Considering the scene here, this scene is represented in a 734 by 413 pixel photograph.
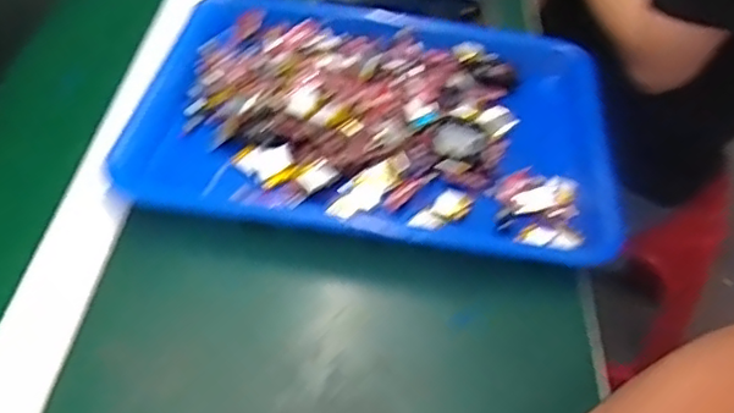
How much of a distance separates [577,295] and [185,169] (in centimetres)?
26.9

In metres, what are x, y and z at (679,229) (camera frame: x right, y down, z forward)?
(0.409, 0.029, 0.925)

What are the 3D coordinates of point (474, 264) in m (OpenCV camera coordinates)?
(0.067, 0.036, 0.447)

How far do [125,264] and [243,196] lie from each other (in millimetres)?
85

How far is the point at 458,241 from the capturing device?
0.453 meters

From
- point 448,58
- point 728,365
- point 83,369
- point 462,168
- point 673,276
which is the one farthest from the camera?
point 673,276

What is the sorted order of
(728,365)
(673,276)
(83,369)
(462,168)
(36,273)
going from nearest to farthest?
(728,365) → (83,369) → (36,273) → (462,168) → (673,276)

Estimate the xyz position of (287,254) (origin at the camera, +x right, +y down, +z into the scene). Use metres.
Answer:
(-0.050, 0.030, 0.449)

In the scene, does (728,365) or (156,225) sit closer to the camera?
(728,365)

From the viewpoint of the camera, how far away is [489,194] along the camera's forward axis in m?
0.490

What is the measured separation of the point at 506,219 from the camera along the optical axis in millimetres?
475

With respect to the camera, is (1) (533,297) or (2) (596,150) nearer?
(1) (533,297)

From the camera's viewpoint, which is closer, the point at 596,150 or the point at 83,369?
the point at 83,369

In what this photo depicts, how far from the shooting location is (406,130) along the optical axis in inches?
20.31

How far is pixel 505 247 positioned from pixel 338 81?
18.4 cm

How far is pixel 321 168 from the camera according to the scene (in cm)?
47.5

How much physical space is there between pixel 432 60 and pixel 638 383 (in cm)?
32.1

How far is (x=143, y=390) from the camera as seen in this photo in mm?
384

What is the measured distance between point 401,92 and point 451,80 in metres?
0.066

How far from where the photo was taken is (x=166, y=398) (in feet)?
1.259

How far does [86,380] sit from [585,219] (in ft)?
1.052

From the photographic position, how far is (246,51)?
59.0 cm

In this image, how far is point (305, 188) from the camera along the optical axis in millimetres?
469
